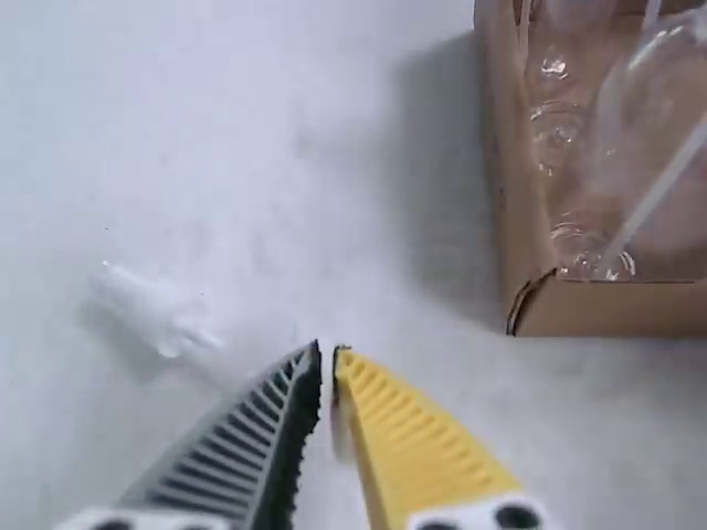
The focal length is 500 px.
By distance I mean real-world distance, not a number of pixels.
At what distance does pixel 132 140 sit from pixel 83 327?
0.087 meters

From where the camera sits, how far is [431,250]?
0.195m

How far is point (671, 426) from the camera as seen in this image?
0.165 m

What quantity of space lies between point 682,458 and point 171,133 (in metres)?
0.232

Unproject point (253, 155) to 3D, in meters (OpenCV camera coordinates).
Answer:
(-0.038, -0.046, 0.218)

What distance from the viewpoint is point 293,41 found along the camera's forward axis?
24.4 centimetres

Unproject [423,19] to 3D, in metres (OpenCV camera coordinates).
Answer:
(0.040, -0.117, 0.245)

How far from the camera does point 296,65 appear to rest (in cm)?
23.7

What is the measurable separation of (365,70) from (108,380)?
6.73 inches

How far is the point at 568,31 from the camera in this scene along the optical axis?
0.206 metres

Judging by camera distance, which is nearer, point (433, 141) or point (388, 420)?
point (388, 420)

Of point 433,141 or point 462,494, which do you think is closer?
point 462,494

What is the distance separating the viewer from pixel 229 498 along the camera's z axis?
85 mm

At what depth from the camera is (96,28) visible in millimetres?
257

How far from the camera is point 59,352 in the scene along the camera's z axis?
7.33 inches

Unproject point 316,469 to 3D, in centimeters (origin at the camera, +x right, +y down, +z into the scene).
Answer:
(-0.8, 6.8, 16.4)

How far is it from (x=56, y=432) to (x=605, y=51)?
25.4cm

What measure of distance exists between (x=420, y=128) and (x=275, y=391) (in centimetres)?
14.7

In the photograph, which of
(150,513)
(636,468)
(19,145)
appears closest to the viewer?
(150,513)

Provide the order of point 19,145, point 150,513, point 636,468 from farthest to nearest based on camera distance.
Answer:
point 19,145 > point 636,468 > point 150,513

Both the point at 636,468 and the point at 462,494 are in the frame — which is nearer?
the point at 462,494

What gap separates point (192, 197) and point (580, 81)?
16.5 centimetres

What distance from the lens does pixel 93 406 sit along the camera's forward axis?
17.7cm
